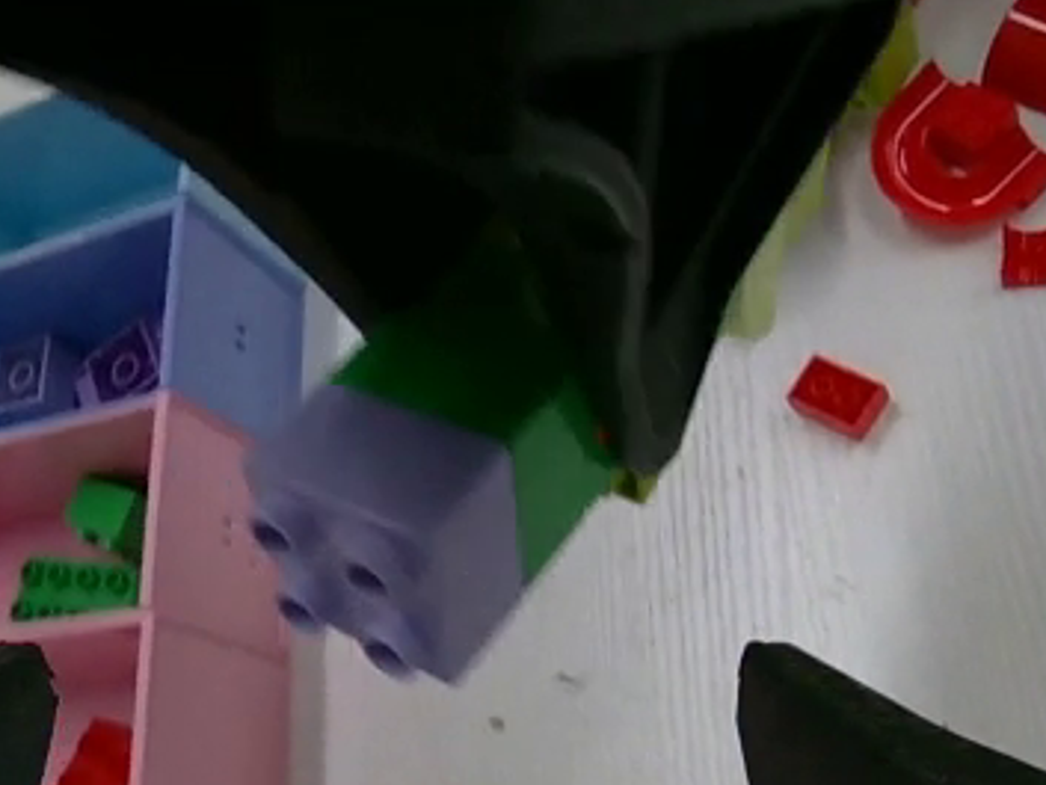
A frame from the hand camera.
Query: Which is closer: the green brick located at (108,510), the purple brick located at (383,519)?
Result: the purple brick
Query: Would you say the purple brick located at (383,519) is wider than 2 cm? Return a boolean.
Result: true
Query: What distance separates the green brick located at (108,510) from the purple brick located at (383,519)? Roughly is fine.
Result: about 31 cm
